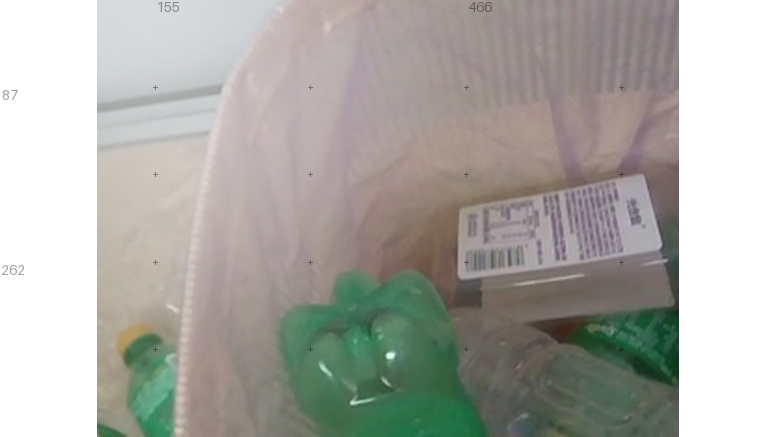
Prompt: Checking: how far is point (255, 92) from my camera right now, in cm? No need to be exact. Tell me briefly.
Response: The camera is separated from point (255, 92) by 25 centimetres.

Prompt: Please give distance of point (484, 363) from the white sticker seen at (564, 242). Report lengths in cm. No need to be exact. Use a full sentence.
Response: Point (484, 363) and the white sticker seen at (564, 242) are 8 centimetres apart.

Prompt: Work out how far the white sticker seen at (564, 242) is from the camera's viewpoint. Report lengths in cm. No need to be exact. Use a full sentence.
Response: The distance between the lens and the white sticker seen at (564, 242) is 36 centimetres.

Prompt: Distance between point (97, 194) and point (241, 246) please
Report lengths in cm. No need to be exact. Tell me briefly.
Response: The straight-line distance between point (97, 194) and point (241, 246) is 44 centimetres.

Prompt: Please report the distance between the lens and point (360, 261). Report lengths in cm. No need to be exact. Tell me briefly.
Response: By my estimate, point (360, 261) is 34 centimetres from the camera.

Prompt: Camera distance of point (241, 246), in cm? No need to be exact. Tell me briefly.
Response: By my estimate, point (241, 246) is 24 centimetres from the camera.

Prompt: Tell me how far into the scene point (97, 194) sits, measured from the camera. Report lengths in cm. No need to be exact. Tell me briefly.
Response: The distance between the lens and point (97, 194) is 63 centimetres.

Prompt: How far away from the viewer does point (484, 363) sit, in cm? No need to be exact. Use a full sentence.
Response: In this image, the depth of point (484, 363) is roughly 32 centimetres.

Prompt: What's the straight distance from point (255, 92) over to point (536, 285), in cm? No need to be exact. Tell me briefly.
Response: Going straight from point (255, 92) to point (536, 285) covers 17 centimetres.

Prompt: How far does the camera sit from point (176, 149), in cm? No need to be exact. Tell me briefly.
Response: Point (176, 149) has a depth from the camera of 63 centimetres.

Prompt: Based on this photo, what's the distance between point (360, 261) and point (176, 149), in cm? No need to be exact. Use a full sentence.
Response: Taking depth into account, point (360, 261) and point (176, 149) are 35 centimetres apart.

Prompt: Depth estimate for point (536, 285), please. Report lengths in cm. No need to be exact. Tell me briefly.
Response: The scene depth at point (536, 285) is 36 centimetres.

